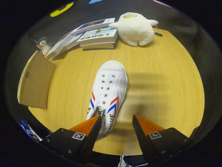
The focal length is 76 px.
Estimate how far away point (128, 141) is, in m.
0.163
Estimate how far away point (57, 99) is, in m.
0.243
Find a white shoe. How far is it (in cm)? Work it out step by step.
Position in the image: (108, 92)
Endpoints: (91, 95), (121, 105)
Size in the image = sqrt((121 - 91)**2 + (105 - 95)**2) = 32 px
Real size ~ 7.7 cm
Depth = focal length * real size / size in the image = 76 * 7.7 / 32 = 18.3 cm
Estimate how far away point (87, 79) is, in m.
0.250
